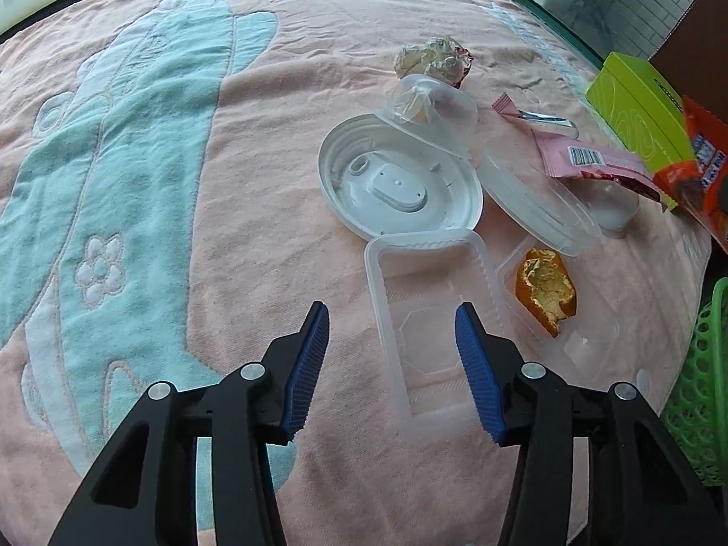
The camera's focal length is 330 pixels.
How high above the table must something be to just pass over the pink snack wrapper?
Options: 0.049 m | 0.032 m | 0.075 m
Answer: 0.049 m
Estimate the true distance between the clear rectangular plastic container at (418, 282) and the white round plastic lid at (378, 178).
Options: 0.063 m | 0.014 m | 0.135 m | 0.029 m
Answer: 0.063 m
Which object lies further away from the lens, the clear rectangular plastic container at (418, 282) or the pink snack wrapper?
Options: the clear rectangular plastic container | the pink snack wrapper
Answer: the pink snack wrapper
